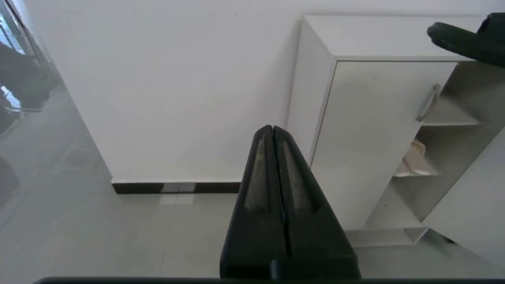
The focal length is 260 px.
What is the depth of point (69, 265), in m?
0.962
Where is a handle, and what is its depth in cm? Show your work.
Location: (435, 90)
Endpoints: (421, 121), (439, 85)
Span in the image = √((439 − 421)² + (121 − 85)²) = 40 px
Actual span ≈ 9.3 cm
Distance from the camera = focal length × actual span / span in the image = 260 × 9.3 / 40 = 60.5 cm
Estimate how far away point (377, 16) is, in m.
0.724
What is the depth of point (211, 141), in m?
1.013
